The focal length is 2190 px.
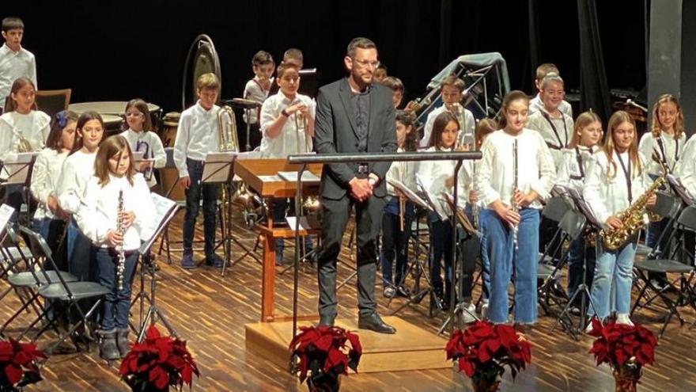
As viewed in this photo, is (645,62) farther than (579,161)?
Yes

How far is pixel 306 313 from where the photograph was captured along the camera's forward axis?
16100 mm

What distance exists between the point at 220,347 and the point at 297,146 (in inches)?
161

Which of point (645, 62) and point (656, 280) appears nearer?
point (656, 280)

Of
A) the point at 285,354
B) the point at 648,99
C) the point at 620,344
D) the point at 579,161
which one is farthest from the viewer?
the point at 648,99

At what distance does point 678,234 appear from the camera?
18.0m

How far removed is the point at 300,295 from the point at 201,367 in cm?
346

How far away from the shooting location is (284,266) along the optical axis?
61.8ft

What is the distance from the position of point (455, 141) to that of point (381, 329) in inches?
93.4

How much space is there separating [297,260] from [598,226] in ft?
9.92

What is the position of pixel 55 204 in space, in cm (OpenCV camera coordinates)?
(-198, 6, 1488)

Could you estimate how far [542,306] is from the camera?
16330 millimetres

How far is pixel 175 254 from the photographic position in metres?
19.7

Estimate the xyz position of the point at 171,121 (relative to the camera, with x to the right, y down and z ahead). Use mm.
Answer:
(-1879, -790, 23330)

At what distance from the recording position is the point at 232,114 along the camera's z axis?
18.8m

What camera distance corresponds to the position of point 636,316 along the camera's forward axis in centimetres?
1631

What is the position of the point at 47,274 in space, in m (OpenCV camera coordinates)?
(-1.97, 0.51, 14.37)

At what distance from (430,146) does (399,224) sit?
124 centimetres

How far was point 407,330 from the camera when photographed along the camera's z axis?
13964mm

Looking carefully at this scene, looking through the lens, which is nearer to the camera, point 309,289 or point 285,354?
point 285,354

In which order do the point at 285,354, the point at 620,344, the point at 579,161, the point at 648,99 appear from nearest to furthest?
1. the point at 620,344
2. the point at 285,354
3. the point at 579,161
4. the point at 648,99

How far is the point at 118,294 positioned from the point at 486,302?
2667 millimetres

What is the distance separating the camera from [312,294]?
17.2 m
